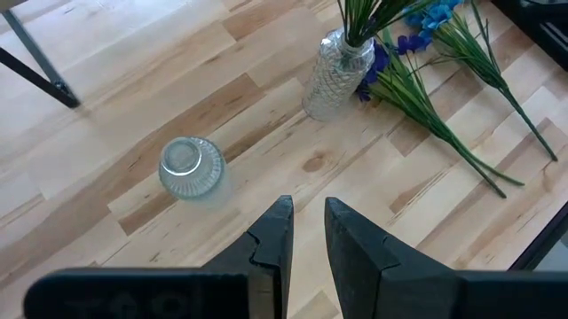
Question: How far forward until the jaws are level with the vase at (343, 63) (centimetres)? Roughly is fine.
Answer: 19 centimetres more.

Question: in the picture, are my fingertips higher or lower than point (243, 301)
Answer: The fingertips are higher in the picture.

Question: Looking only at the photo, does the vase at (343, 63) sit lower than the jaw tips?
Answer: No.

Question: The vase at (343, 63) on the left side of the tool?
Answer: no

